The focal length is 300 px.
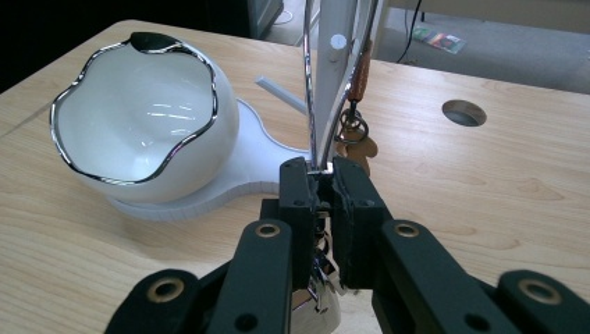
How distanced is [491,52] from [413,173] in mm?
1910

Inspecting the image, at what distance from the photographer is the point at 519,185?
284 millimetres

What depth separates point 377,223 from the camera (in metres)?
0.08

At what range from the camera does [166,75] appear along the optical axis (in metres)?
0.26

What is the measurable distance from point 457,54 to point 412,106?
1.67m

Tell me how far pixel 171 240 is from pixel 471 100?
36.7cm

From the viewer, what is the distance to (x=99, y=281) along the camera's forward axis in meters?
0.22

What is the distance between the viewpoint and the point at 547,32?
190.6 centimetres

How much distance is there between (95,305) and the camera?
21.3 centimetres

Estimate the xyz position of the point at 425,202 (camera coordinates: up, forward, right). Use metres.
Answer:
(-0.032, 0.271, 0.118)

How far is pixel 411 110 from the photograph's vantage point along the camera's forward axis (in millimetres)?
356

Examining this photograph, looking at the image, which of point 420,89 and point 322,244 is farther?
point 420,89

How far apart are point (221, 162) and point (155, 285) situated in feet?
0.59

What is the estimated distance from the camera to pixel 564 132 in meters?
0.33

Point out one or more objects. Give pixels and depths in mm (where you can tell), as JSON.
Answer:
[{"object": "thin silver chain", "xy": [308, 91]}, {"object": "upright post", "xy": [337, 56], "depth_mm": 117}, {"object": "ring", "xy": [356, 132]}]

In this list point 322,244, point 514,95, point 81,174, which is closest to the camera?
point 322,244

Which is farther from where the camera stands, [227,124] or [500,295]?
[227,124]

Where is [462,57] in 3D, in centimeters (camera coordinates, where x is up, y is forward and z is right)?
(61.7, 170.1, 95.2)
